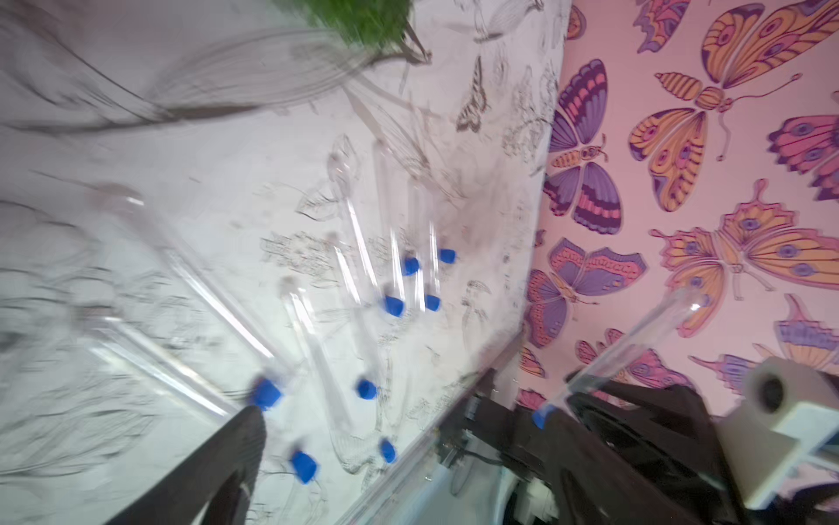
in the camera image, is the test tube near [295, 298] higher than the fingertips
Yes.
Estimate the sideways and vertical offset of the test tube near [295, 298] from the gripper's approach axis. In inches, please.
Left 3.1 inches, down 1.2 inches.
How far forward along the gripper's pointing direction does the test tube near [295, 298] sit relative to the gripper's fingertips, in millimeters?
Approximately 114 millimeters.
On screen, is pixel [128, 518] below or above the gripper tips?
Below.
